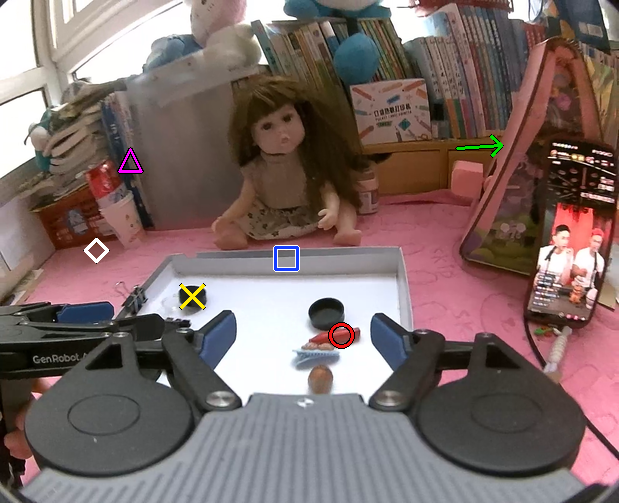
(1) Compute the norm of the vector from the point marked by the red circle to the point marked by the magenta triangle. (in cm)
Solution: ~51 centimeters
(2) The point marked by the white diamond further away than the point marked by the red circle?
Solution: yes
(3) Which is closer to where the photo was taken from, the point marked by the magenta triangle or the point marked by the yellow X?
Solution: the point marked by the yellow X
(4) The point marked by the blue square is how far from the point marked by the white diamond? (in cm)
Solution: ~51 centimeters
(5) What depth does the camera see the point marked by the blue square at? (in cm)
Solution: ~33 centimeters
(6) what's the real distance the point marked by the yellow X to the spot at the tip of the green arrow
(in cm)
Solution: ~40 centimeters
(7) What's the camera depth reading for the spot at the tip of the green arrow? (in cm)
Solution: ~26 centimeters
